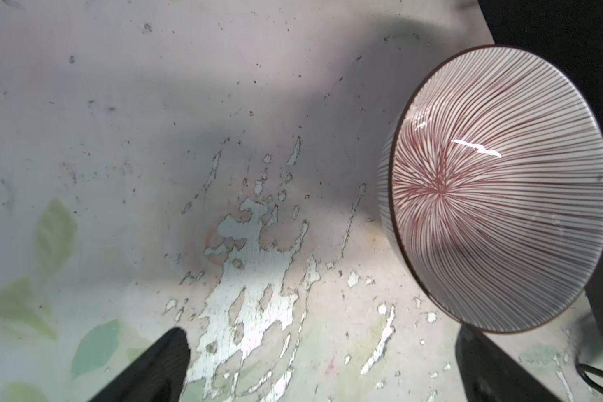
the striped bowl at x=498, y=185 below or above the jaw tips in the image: above
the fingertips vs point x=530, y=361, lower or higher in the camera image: higher
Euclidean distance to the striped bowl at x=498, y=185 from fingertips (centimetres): 13.0
